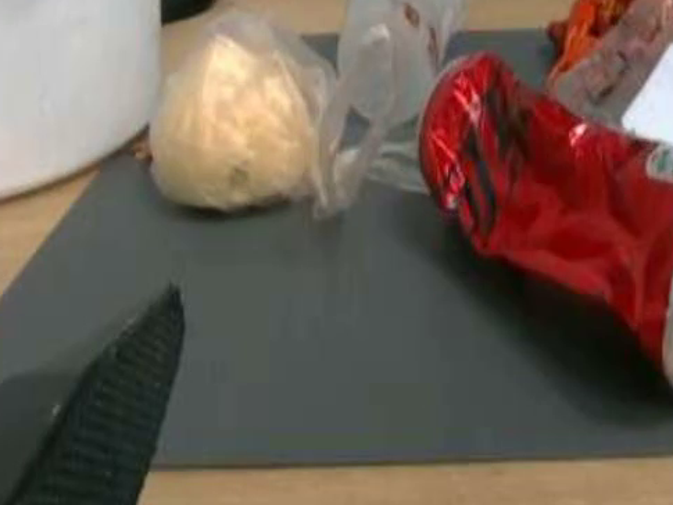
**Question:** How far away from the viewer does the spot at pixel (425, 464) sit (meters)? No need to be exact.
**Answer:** ~0.21 m.

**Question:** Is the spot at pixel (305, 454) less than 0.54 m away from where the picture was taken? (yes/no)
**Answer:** Yes.

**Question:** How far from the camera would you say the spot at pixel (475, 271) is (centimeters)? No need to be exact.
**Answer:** ~28 cm.

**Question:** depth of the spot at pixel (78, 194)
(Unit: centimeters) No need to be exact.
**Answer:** ~37 cm.

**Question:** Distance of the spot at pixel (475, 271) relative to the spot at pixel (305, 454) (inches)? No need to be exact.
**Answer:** ~4 in.

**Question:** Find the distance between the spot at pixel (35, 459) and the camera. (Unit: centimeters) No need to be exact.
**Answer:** ~8 cm.

